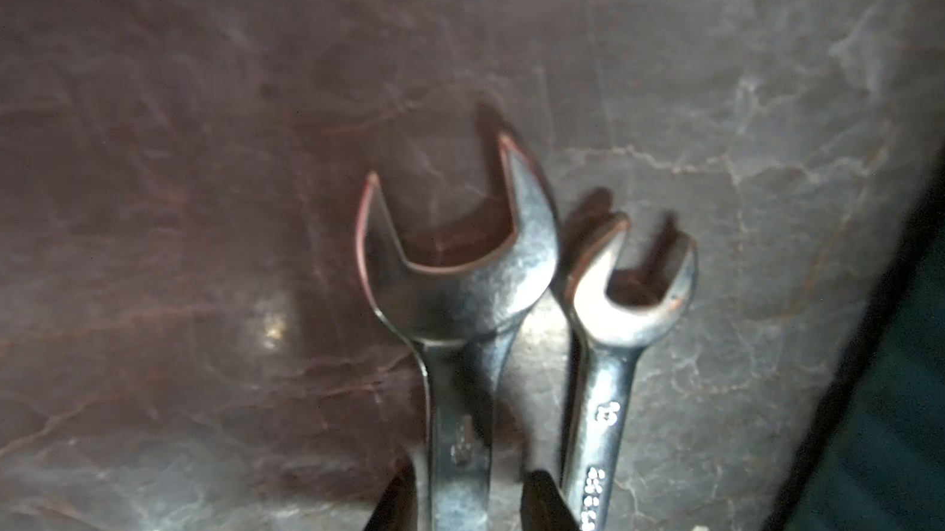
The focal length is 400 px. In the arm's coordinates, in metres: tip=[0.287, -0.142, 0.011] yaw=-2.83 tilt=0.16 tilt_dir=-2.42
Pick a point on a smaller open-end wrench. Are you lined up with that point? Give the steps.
Smaller open-end wrench: at (615, 331)
Spot straight below the gripper: (470, 491)
Error right in the image ≈ 0.029 m
Error up in the image ≈ 0.040 m
Image right, in the arm's axes = (cos(yaw), sin(yaw)) = (cos(-2.83), sin(-2.83)) = (-0.952, -0.307)
Image up, in the arm's axes = (-sin(yaw), cos(yaw)) = (0.307, -0.952)
Move = error right × image right + error up × image up = 0.029 × (-0.952, -0.307) + 0.040 × (0.307, -0.952) = (-0.015, -0.047) m
Target = tip + move = (0.287, -0.142) + (-0.015, -0.047) = (0.272, -0.189) m
Distance to move = √((-0.015)² + (-0.047)²) = 0.049 m
Lined up (within 0.02 m)? 0.049 ≥ 0.02, so no
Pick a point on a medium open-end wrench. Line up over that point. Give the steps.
Medium open-end wrench: at (456, 309)
Spot straight below the gripper: (470, 491)
Error right in the image ≈ -0.003 m
Error up in the image ≈ 0.048 m
Image right, in the arm's axes = (cos(yaw), sin(yaw)) = (cos(-2.83), sin(-2.83)) = (-0.952, -0.307)
Image up, in the arm's axes = (-sin(yaw), cos(yaw)) = (0.307, -0.952)
Move = error right × image right + error up × image up = -0.003 × (-0.952, -0.307) + 0.048 × (0.307, -0.952) = (0.018, -0.045) m
Target = tip + move = (0.287, -0.142) + (0.018, -0.045) = (0.305, -0.187) m
Distance to move = √(0.018² + (-0.045)²) = 0.048 m
Lined up to begin with (within 0.02 m)? 0.048 ≥ 0.02, so no
